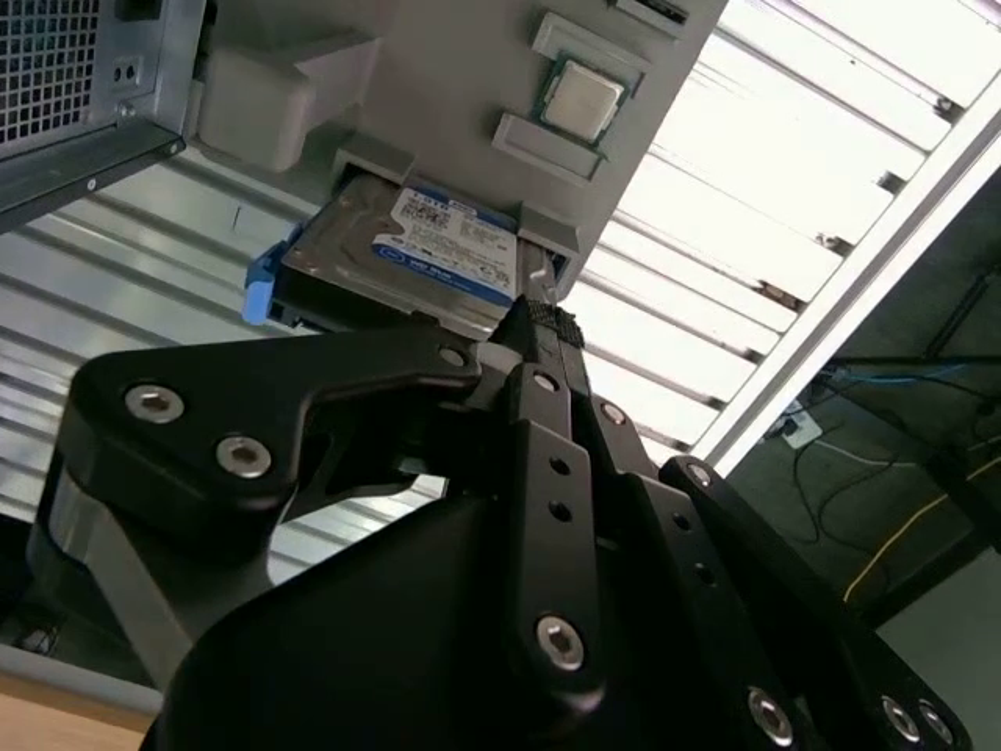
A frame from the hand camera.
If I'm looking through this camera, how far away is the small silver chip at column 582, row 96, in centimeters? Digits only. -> 29.7
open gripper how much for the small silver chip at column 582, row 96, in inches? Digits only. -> 1.3
